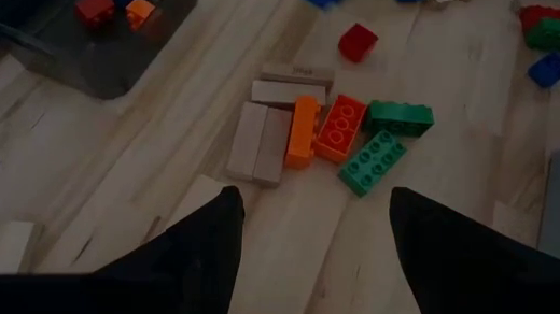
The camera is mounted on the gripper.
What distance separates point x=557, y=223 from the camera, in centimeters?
Approximately 31.1 cm.

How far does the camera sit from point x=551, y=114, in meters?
Approximately 0.395 m.

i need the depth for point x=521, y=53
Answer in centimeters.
The camera is 43.1 cm from point x=521, y=53.

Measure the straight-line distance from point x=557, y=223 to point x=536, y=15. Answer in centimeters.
They're about 28.5 cm apart.

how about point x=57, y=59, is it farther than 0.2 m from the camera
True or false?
true

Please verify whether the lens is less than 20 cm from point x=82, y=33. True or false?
false

